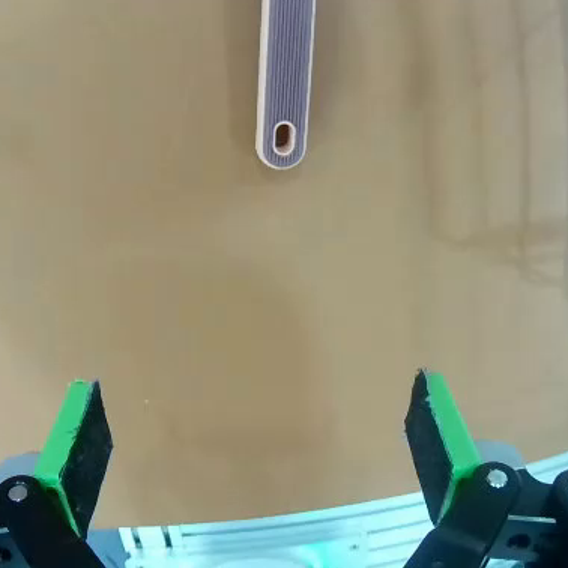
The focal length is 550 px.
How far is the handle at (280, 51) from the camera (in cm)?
25.9
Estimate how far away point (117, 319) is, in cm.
30.1
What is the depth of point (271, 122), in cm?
25.6
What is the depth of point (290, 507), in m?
0.35
